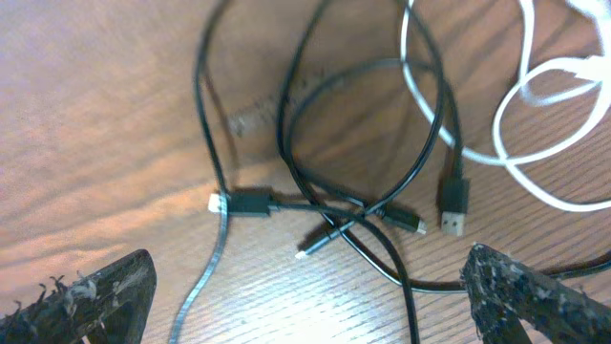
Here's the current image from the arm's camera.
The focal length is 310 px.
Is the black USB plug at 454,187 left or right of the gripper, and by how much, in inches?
right: 3.5 in
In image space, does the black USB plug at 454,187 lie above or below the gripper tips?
above
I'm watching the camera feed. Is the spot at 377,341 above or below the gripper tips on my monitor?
below
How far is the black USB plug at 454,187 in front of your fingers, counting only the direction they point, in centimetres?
~8.9 cm
